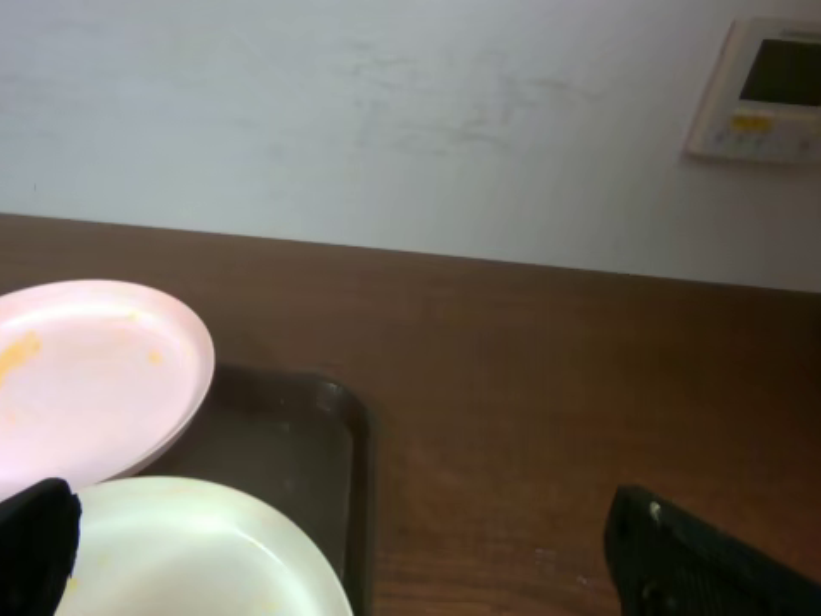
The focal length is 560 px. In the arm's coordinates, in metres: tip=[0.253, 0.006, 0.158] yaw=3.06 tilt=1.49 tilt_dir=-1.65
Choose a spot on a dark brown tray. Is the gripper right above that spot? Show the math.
Dark brown tray: at (277, 442)
Spot straight below the gripper: below the image
Gap right in the image ≈ -0.026 m
Gap up in the image ≈ 0.196 m
Image right, in the arm's axes = (cos(yaw), sin(yaw)) = (cos(3.06), sin(3.06)) = (-0.997, 0.082)
Image up, in the arm's axes = (-sin(yaw), cos(yaw)) = (-0.082, -0.997)
Move = gap right · image right + gap up · image up = -0.026 · (-0.997, 0.082) + 0.196 · (-0.082, -0.997) = (0.010, -0.198) m
New position = tip + move = (0.253, 0.006) + (0.010, -0.198) = (0.263, -0.192) m
Length of the move = √(0.010² + (-0.198)²) = 0.198 m
Lined up (within 0.02 m)? 0.198 ≥ 0.02, so no
